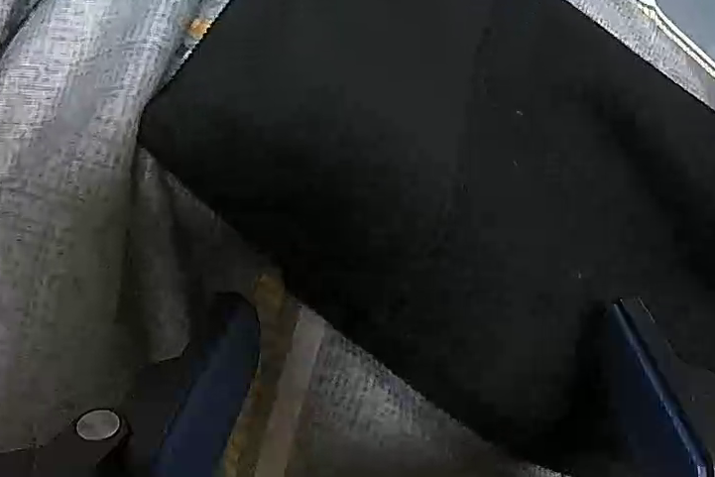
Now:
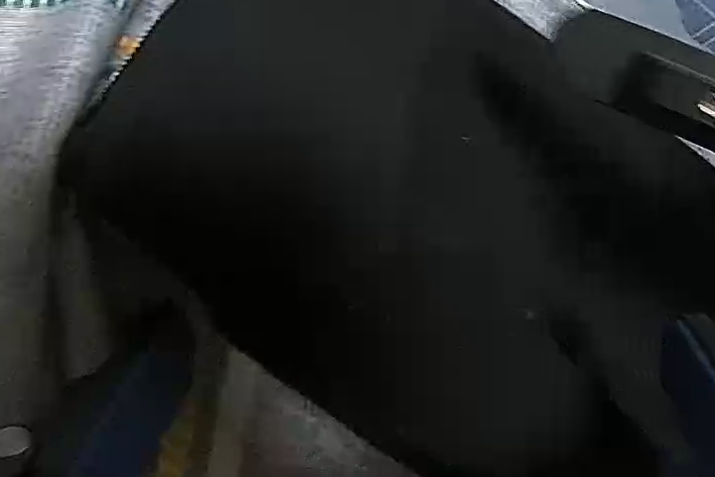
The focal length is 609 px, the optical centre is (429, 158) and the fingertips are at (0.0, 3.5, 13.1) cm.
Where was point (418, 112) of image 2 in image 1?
[475, 86]
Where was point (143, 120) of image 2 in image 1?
[217, 92]
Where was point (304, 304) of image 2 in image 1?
[367, 264]
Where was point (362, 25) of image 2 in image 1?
[420, 6]
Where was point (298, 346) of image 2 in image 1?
[361, 305]
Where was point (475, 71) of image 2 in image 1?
[527, 50]
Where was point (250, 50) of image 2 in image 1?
[317, 27]
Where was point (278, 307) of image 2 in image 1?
[342, 266]
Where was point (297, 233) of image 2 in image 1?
[361, 195]
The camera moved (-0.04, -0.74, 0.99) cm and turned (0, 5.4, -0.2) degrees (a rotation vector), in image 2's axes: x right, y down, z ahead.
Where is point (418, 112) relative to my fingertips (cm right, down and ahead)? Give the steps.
Match in image 1: (475, 86)
Lens distortion: small
With the camera's turn undone = (475, 86) rotated by (0, -5.4, 0.2) degrees = (418, 86)
Parallax in y = 86 - 112 = -26 px
Pixels from centre = 86 - 158 = -72 px
Depth = (focal length · move down - pixels from centre · move ahead) / parallax = (609 · (-0.74) - (-72) · 0.99) / (-26) = (-450.66 - (-71.28)) / (-26) = -379.38 / (-26) = 14.6 cm
Right of the camera = (x - centre x) · depth / focal length = (418 - 429) · 14.6 / 609 = -0.3 cm
Down from the camera = (y - centre y) · depth / focal length = (112 - 158) · 14.6 / 609 = -1.1 cm
Offset = (right, down, depth) - fingertips = (-0.3, -1.1, 14.6) - (0.0, 3.5, 13.1) = (-0.3, -4.6, 1.5) cm
Would closing now pinch that exact spot? no
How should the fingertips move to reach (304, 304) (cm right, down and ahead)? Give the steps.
Match in image 1: (367, 264)
Lens distortion: too large to triangulate
Depth ≈ 12.0 cm
Right of the camera = (x - centre x) · depth / focal length = (304 - 429) · 12.0 / 609 = -2.5 cm
Down from the camera = (y - centre y) · depth / focal length = (304 - 158) · 12.0 / 609 = 2.9 cm
Offset = (right, down, depth) - fingertips = (-2.5, 2.9, 12.0) - (0.0, 3.5, 13.1) = (-2.5, -0.6, -1.1) cm
Would closing now pinch that exact spot? maybe
